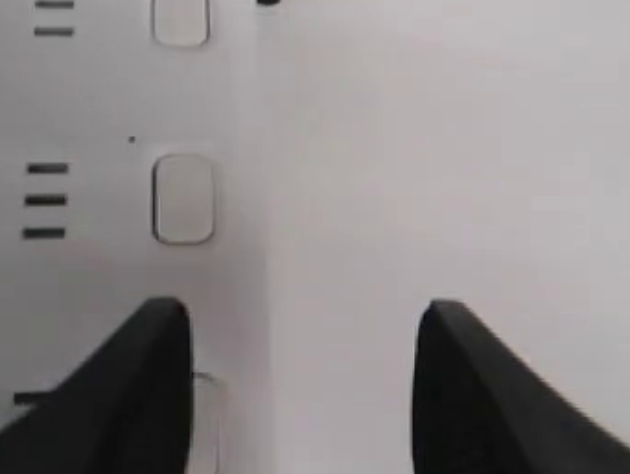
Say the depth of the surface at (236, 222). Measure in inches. 7.0 in
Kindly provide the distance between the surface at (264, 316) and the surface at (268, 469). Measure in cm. 2.7 cm
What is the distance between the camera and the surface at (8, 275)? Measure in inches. 6.5 in
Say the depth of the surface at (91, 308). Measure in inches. 6.6 in
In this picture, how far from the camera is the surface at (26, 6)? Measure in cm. 18.0 cm
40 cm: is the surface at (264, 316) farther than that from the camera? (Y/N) N
